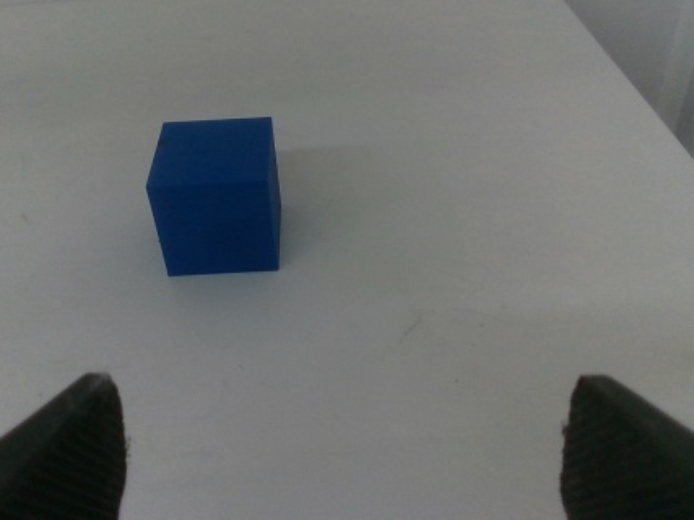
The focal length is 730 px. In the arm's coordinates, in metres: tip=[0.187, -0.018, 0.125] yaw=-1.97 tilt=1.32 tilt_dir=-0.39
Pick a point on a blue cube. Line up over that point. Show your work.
Blue cube: pixel (215, 200)
Where the gripper would land: below the picture
Error right in the picture ≈ -0.048 m
Error up in the picture ≈ 0.177 m
Picture right, in the arm's axes = (cos(yaw), sin(yaw)) = (cos(-1.97), sin(-1.97)) = (-0.389, -0.921)
Picture up, in the arm's axes = (-sin(yaw), cos(yaw)) = (0.921, -0.389)
Move = error right × picture right + error up × picture up = -0.048 × (-0.389, -0.921) + 0.177 × (0.921, -0.389) = (0.182, -0.025) m
Goal = tip + move = (0.187, -0.018) + (0.182, -0.025) = (0.369, -0.043) m
Distance to move = √(0.182² + (-0.025)²) = 0.184 m
Lined up before moving (within 0.02 m)? 0.184 ≥ 0.02, so no
